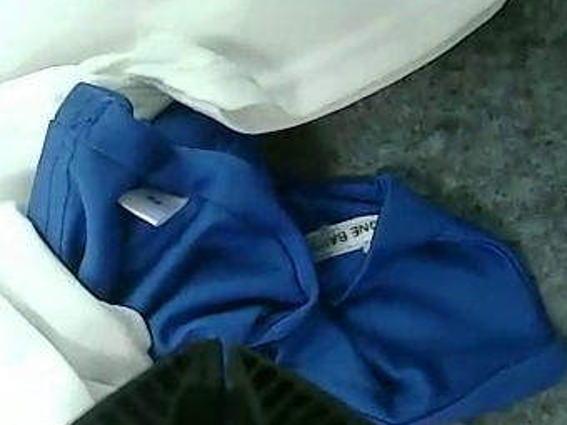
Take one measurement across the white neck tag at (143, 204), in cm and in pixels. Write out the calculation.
Physical span ≈ 1.6 cm
Edges: (119, 199), (177, 213)
Apparent span = √((177 - 119)² + (213 - 199)²) = 60 px
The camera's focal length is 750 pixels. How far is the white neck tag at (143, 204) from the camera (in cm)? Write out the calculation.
Depth = focal length · physical span / apparent span = 750 · 1.6 / 60 = 20.0 cm
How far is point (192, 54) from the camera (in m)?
0.209
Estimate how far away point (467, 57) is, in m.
0.232
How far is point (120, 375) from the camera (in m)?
0.217
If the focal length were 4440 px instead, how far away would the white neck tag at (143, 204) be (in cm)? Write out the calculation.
Depth = focal length · physical span / apparent span = 4440 · 1.6 / 60 = 118.4 cm
